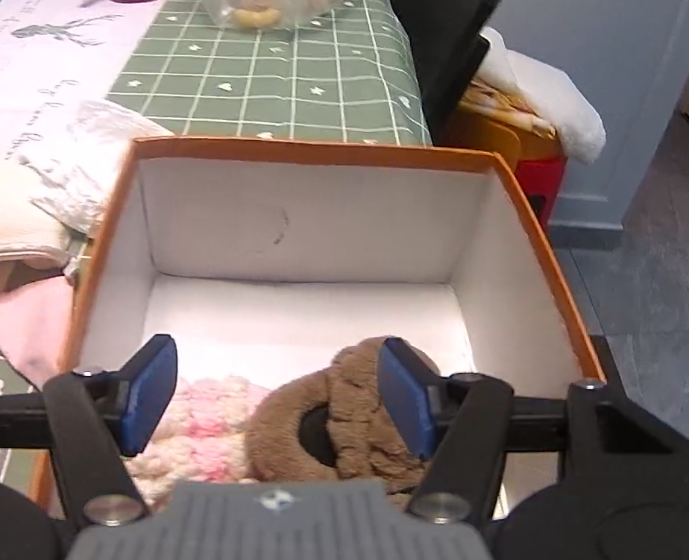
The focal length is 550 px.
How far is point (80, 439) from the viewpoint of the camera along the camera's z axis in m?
0.074

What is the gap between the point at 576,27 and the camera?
1.082 m

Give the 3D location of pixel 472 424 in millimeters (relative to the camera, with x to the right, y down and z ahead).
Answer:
(21, 24, 88)

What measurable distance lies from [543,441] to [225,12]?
2.220 ft

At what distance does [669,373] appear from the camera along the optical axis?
51.45 inches

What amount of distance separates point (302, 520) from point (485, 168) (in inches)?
11.69

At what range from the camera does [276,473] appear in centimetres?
24.3

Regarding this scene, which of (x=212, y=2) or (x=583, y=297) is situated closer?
(x=212, y=2)

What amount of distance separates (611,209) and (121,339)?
154.1 centimetres

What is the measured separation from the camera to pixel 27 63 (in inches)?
21.83

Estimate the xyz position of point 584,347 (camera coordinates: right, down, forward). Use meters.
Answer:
(0.104, 0.031, 0.225)

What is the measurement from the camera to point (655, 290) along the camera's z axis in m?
1.502

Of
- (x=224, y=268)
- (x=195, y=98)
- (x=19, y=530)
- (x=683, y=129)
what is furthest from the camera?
(x=683, y=129)

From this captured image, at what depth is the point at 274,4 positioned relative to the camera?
2.059 ft

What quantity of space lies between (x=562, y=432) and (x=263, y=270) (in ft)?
0.948

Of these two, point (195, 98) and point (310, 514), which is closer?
point (310, 514)

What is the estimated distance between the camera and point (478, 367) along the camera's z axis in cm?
34.5

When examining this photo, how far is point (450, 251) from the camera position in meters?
0.373

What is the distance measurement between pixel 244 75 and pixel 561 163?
639 millimetres

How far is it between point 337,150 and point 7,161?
1.065 ft

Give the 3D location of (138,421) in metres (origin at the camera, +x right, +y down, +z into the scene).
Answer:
(-0.039, 0.028, 0.101)

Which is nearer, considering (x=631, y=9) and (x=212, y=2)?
(x=212, y=2)

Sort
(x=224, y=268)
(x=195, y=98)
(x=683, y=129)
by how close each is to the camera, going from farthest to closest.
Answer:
(x=683, y=129), (x=195, y=98), (x=224, y=268)
